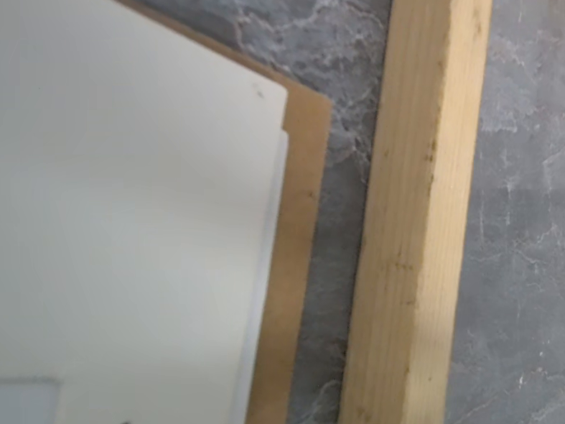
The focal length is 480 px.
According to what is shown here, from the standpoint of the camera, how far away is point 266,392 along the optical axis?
98mm

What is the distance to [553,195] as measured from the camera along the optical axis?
0.16 metres

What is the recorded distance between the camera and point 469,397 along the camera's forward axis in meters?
0.13

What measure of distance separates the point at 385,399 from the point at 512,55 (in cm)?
11.2

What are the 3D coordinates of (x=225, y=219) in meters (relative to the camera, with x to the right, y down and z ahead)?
(-0.009, 0.002, 0.094)

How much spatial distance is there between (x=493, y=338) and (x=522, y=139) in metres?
0.06

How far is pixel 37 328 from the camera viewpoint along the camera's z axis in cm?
8.1

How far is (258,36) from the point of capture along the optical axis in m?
0.10

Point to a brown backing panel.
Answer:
[297,252]

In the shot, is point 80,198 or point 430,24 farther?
point 430,24

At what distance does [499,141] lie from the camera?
0.14 m

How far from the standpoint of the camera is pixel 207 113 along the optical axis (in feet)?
0.30

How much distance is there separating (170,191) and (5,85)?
0.075ft

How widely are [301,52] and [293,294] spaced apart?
46 millimetres

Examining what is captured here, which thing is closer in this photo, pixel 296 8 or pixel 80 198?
pixel 80 198

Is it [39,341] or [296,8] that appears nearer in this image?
[39,341]

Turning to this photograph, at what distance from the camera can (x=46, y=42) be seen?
8.3cm

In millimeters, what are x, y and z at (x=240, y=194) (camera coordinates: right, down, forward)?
(-6, -3, 96)
